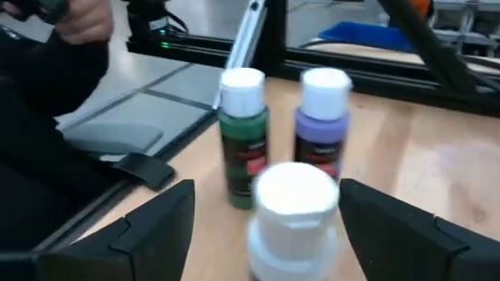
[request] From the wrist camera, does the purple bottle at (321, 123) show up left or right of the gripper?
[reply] right
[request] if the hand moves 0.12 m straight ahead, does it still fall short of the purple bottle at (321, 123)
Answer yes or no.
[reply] No
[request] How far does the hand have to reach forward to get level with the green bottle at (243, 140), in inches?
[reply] 3.1
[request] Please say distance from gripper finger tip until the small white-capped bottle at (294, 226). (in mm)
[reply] 20
